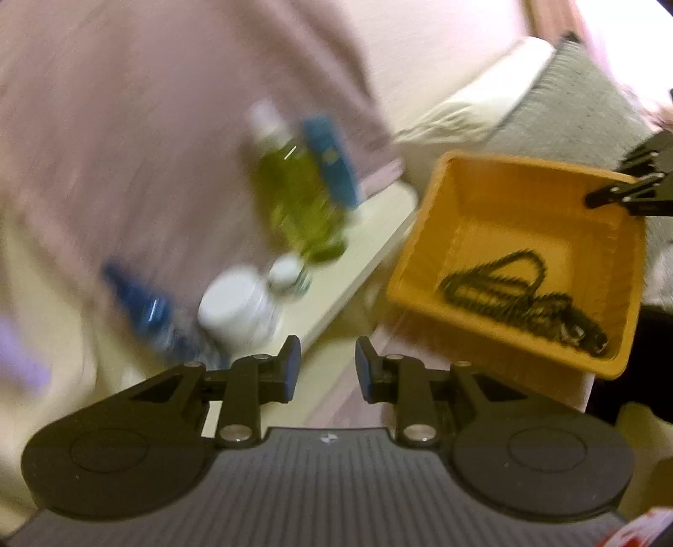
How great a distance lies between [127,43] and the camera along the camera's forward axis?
0.161 meters

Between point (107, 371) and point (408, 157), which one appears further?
point (408, 157)

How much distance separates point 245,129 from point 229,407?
0.258m

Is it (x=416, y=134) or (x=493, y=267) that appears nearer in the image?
(x=493, y=267)

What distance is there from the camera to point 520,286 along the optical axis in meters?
0.300

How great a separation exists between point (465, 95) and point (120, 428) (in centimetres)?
58.6

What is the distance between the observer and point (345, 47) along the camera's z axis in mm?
310

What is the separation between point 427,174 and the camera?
1.642 ft

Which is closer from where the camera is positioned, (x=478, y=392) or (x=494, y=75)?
(x=478, y=392)

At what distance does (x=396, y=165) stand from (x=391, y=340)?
24.2cm

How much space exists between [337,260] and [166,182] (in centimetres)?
18.6

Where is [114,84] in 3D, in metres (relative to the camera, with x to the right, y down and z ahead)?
(-0.165, -0.141, 0.168)

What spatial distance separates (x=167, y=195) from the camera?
22.9 cm

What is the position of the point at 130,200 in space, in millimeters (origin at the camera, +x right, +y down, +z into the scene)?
(-157, -53, 209)

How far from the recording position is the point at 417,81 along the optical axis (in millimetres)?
507

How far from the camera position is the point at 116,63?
0.532 ft

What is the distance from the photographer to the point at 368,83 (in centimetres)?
35.5
